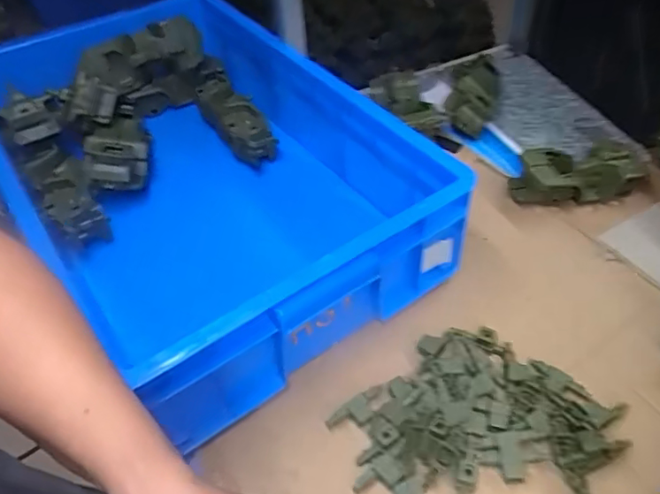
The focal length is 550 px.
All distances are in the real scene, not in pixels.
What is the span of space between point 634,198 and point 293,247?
48.7 centimetres

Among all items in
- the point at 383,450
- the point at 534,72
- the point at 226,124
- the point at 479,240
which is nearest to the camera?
the point at 383,450

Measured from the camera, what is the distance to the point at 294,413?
1.857 feet

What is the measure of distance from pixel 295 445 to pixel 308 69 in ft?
1.58

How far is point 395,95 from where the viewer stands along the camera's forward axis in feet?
2.88

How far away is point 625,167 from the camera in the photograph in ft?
2.28

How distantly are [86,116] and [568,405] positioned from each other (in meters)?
0.70

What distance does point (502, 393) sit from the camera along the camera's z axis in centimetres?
55.5

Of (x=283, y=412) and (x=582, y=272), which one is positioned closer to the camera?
(x=283, y=412)

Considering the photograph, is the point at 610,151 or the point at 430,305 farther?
the point at 610,151

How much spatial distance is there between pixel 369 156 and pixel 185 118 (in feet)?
1.22

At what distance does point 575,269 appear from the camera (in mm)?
658

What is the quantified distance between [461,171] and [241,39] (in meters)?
0.49

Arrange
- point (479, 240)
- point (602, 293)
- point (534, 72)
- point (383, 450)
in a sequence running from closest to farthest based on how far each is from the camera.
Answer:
point (383, 450) < point (602, 293) < point (479, 240) < point (534, 72)

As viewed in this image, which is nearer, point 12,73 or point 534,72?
point 12,73

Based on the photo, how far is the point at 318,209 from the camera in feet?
2.60

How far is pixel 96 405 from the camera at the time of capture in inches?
11.64

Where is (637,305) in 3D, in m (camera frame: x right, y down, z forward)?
(0.357, 0.068, 0.608)

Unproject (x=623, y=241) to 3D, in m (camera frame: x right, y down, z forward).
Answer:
(0.394, -0.007, 0.702)

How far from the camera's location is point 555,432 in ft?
1.67

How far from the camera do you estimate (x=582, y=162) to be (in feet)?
2.38

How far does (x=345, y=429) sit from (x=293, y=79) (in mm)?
508

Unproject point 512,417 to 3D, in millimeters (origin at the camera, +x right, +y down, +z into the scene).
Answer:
(178, 166, 522)
